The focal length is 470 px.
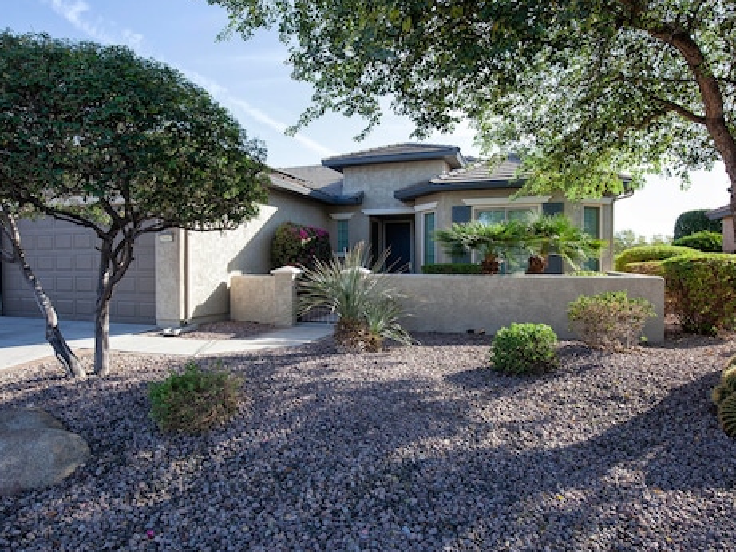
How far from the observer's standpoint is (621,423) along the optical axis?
4107mm

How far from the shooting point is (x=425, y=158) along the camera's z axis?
48.2 ft

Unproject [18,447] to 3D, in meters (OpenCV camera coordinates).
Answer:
(-2.44, 1.19, 3.17)

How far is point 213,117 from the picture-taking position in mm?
4392

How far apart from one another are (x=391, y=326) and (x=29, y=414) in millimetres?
4896

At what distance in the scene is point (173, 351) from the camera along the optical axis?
724 centimetres

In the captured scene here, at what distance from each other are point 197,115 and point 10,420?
9.60 feet

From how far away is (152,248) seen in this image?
9698 millimetres

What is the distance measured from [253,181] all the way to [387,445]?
2946 mm

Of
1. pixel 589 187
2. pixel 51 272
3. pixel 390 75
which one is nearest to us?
pixel 390 75

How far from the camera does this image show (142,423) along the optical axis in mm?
3728

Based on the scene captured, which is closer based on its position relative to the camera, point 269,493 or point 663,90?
point 269,493

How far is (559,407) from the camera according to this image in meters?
4.43

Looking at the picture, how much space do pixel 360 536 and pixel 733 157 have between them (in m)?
6.03

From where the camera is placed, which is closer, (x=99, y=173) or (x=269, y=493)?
(x=269, y=493)

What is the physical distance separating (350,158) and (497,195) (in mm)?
5119

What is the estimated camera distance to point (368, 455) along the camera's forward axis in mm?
3394

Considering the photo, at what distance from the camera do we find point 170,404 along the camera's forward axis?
11.8 feet

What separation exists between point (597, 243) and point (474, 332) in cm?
308

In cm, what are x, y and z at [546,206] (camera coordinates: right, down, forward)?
(476, -186, 1266)

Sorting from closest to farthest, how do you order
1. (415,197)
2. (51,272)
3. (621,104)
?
(621,104), (51,272), (415,197)

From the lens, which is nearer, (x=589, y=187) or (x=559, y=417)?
(x=559, y=417)

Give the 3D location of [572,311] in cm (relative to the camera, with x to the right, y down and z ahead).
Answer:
(287, 51, 670)
